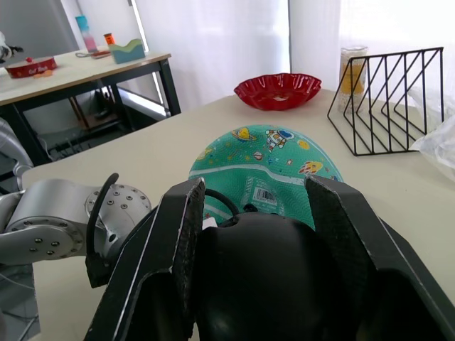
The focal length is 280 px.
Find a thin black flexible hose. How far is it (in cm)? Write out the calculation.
Position in the image: (111, 180)
Opposite edges: (86, 252), (110, 176)
Span in the image = √((110 − 86)² + (252 − 176)²) = 80 px
Actual span ≈ 6.9 cm
Depth = focal length × actual span / span in the image = 280 × 6.9 / 80 = 24.1 cm
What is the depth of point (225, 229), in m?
0.08
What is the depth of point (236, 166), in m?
0.31
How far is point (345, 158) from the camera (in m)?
0.50
